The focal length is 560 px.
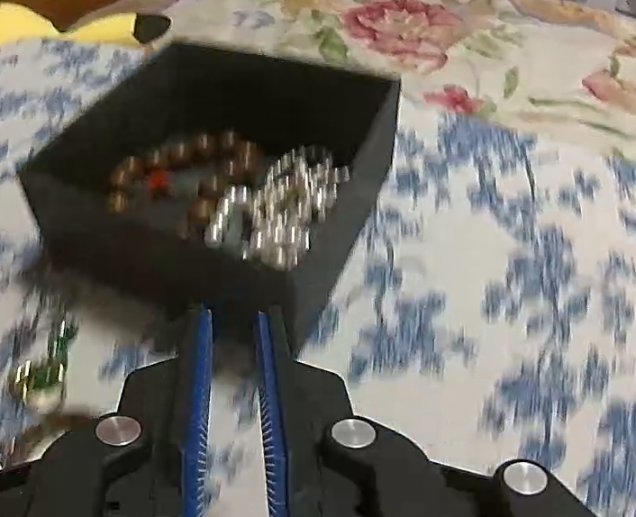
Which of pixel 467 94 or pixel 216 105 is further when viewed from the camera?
pixel 467 94

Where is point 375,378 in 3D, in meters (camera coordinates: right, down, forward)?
(0.022, 0.046, 0.209)

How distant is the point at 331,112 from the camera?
0.884ft

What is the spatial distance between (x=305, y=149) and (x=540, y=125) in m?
0.66

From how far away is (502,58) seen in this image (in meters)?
0.96

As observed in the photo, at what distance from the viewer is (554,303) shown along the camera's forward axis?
0.23 meters

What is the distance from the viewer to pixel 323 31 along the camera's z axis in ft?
3.29

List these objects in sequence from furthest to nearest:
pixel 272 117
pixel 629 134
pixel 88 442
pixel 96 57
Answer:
pixel 629 134, pixel 96 57, pixel 272 117, pixel 88 442

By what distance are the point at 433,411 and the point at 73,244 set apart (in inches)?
6.35

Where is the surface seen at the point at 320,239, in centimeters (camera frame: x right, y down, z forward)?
(0.1, -0.6, 18.7)

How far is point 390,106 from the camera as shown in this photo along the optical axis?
24.0 cm

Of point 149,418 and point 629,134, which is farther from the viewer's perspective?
point 629,134

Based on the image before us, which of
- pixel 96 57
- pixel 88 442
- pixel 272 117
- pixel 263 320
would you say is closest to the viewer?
pixel 88 442

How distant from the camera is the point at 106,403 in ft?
0.65

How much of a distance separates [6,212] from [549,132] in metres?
0.77

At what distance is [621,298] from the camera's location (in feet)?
0.76

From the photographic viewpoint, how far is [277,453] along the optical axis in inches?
3.28

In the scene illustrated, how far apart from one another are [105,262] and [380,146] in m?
0.13

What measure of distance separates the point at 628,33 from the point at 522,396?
47.04 inches

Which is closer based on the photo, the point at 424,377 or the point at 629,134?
the point at 424,377

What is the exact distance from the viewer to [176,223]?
0.830ft

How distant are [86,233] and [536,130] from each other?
756mm

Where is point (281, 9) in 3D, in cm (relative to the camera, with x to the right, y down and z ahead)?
(-6.6, -51.1, 106.3)
